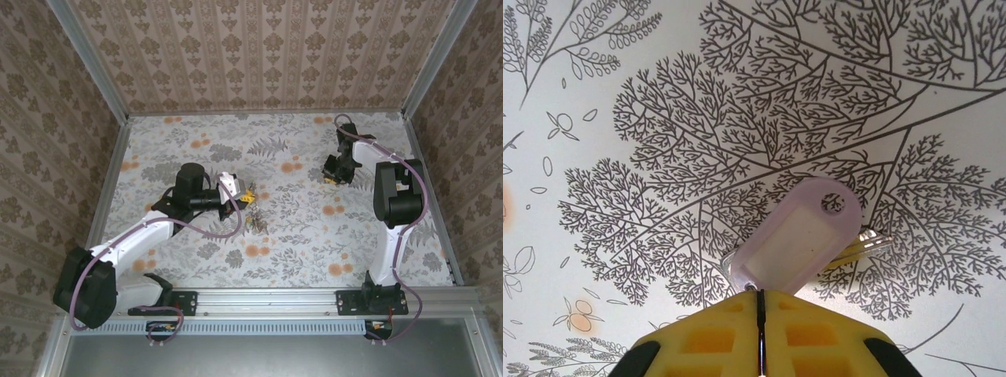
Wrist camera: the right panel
Query: Is the gripper's aim off the silvery key at 867,242 by no more than 0.7 in?
Result: no
Query: Looking at the wrist feed, should the fingers be moved up or down to point at the pale lilac tag at 797,239?
Result: up
Query: please estimate depth for the silvery key at 867,242
Roughly is fine.
Result: around 3 in
Query: Figure out whether the pale lilac tag at 797,239 lies left or right of the hand.
Result: right
